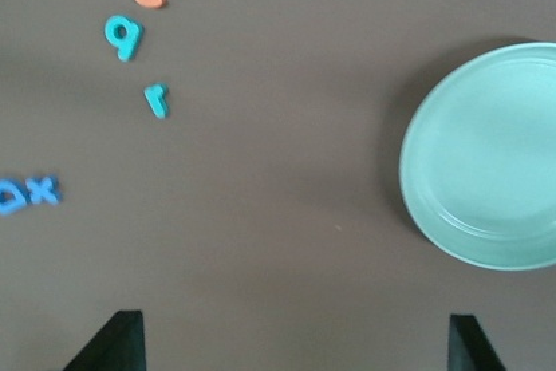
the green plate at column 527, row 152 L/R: right
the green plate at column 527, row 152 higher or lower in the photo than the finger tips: higher
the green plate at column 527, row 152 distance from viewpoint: 0.430 metres
